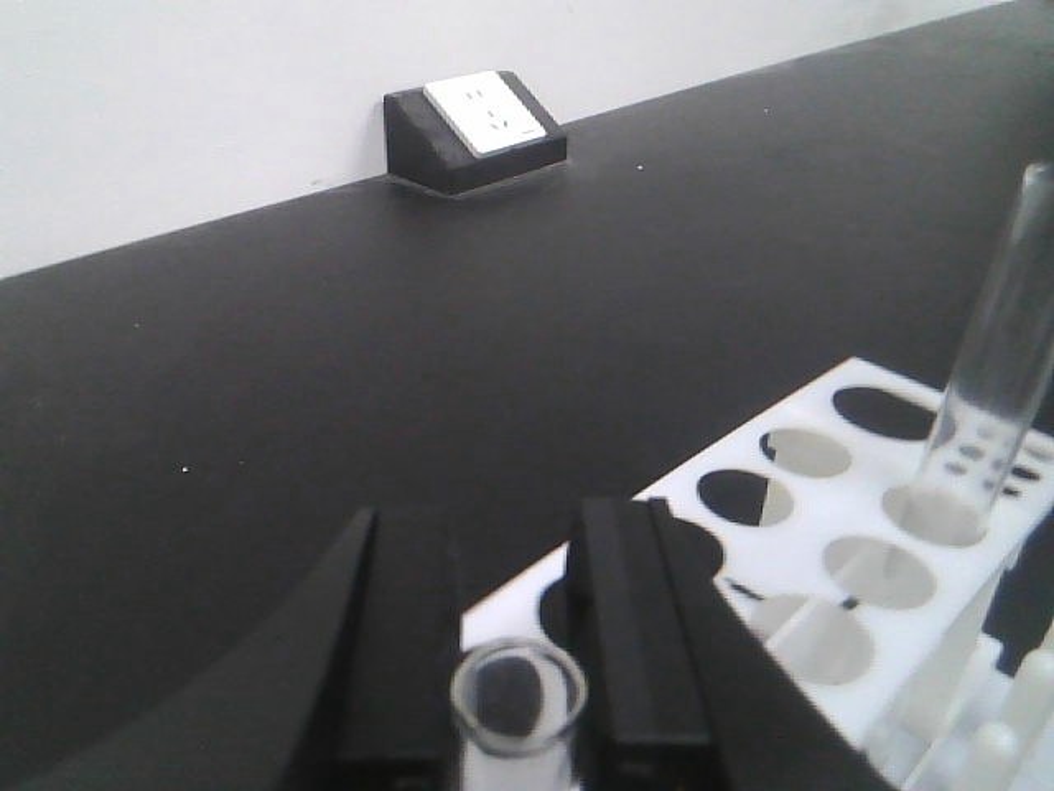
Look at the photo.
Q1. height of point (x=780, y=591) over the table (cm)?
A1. 9.9 cm

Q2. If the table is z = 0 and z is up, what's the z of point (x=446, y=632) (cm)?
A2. 16.0 cm

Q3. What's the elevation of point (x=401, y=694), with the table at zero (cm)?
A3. 16.2 cm

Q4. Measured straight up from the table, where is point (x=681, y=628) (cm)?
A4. 16.2 cm

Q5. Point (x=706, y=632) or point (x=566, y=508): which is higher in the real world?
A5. point (x=706, y=632)

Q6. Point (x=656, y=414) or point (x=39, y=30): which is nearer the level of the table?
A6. point (x=656, y=414)

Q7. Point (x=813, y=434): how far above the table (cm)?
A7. 9.7 cm

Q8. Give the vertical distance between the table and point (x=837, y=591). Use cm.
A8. 9.9 cm

